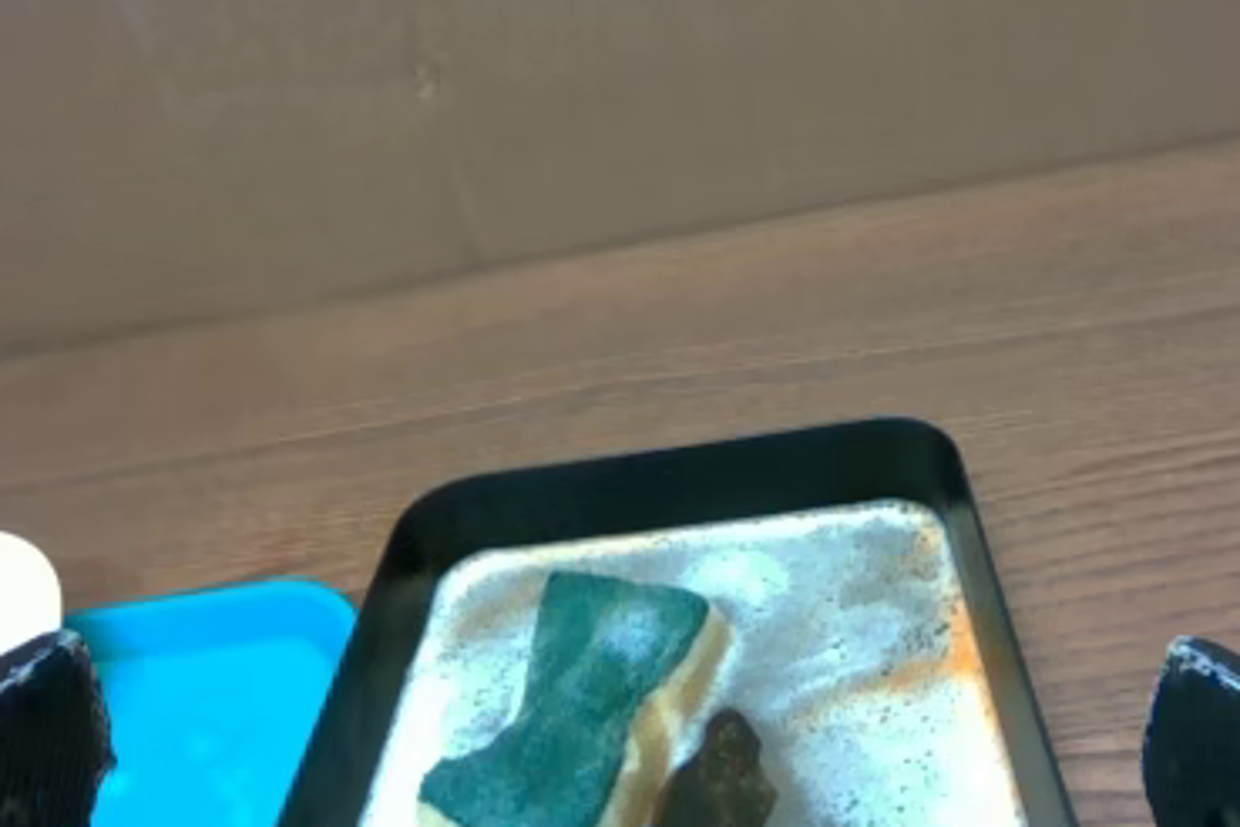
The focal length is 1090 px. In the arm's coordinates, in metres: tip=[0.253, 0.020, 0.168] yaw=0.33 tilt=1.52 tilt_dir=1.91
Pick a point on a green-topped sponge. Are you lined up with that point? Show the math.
Green-topped sponge: at (559, 724)
Spot straight below the gripper: below the image
Offset right in the image: about -0.051 m
Offset up in the image: about 0.134 m
Image right, in the arm's axes = (cos(yaw), sin(yaw)) = (cos(0.33), sin(0.33)) = (0.946, 0.324)
Image up, in the arm's axes = (-sin(yaw), cos(yaw)) = (-0.324, 0.946)
Move = offset right * image right + offset up * image up = -0.051 * (0.946, 0.324) + 0.134 * (-0.324, 0.946) = (-0.092, 0.110) m
New position = tip + move = (0.253, 0.020) + (-0.092, 0.110) = (0.161, 0.130) m
Distance to move = sqrt((-0.092)^2 + 0.110^2) = 0.143 m
Lined up (within 0.02 m)? 0.143 >= 0.02, so no
